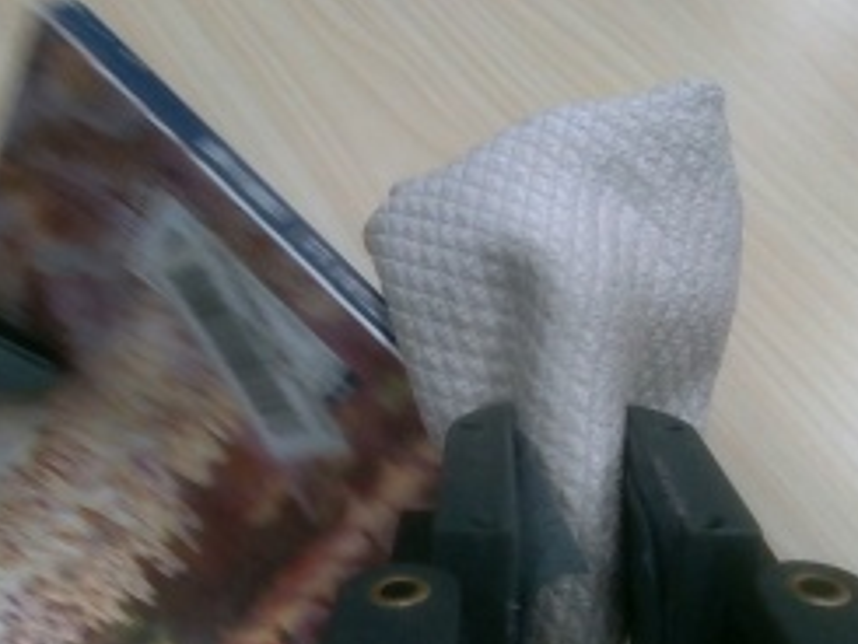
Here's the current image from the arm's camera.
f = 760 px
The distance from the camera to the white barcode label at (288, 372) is 12.7 cm.
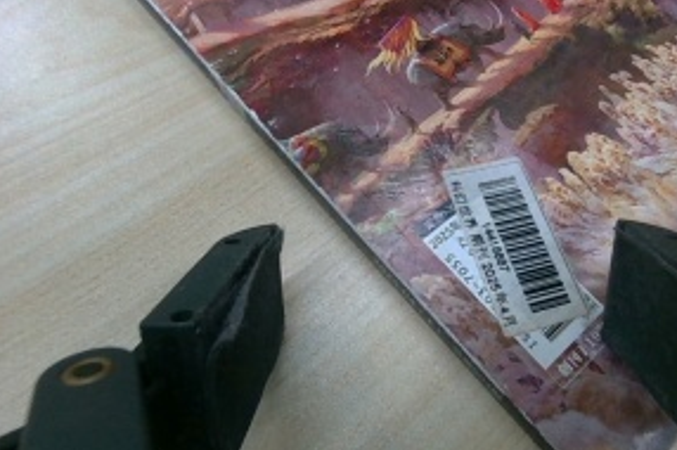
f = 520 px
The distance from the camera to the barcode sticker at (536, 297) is 10.5 cm.
